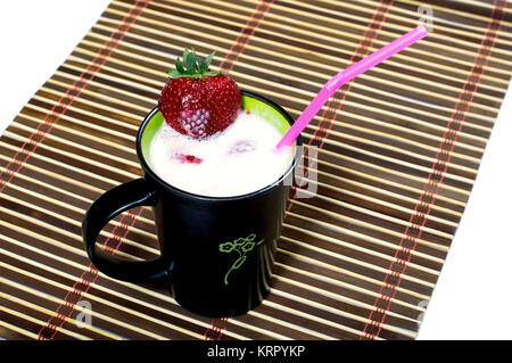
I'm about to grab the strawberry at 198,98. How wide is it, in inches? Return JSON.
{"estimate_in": 1.7}
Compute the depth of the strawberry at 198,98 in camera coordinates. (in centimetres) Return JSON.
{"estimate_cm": 58.7}
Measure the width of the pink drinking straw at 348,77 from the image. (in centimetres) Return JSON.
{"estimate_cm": 0.5}
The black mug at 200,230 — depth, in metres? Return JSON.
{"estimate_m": 0.585}
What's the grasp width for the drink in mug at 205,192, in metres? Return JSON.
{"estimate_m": 0.098}
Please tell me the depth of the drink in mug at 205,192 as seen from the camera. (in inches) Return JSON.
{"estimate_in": 22.7}
